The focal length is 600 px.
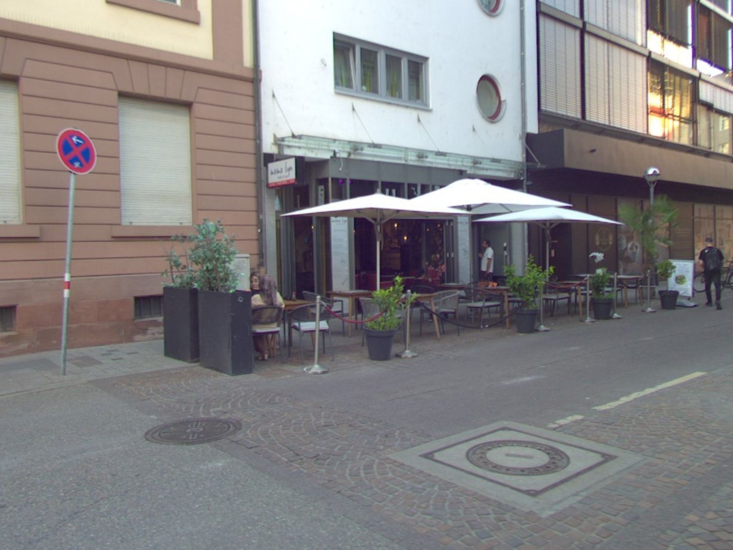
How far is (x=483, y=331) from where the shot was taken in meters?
11.0

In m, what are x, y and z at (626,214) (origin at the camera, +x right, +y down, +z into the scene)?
(7.56, -1.71, 17.20)

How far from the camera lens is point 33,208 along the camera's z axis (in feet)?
30.2

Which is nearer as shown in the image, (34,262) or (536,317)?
(34,262)

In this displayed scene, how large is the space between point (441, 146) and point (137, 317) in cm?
827

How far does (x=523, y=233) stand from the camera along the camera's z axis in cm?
1710

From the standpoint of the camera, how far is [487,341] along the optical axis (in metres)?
9.86

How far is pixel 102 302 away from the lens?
982 centimetres

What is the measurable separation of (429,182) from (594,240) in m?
7.67

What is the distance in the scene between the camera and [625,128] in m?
20.4

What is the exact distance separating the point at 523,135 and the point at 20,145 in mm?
12610

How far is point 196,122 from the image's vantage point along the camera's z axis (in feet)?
35.5

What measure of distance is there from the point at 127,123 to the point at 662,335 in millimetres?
9749

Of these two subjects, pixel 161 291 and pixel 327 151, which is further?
pixel 327 151

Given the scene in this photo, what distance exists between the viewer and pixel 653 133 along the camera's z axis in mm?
22006

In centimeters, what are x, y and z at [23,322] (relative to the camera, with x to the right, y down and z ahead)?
(-510, 68, 913)

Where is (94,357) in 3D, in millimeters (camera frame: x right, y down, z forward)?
(-3954, 1157, 8906)

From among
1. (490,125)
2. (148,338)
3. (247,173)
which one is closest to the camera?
(148,338)

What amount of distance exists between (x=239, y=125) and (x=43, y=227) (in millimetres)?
3855

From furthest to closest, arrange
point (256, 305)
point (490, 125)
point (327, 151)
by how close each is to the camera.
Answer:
point (490, 125) > point (327, 151) > point (256, 305)

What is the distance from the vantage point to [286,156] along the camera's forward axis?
1225cm

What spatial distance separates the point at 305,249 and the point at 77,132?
6.05 m

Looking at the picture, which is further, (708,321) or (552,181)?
(552,181)
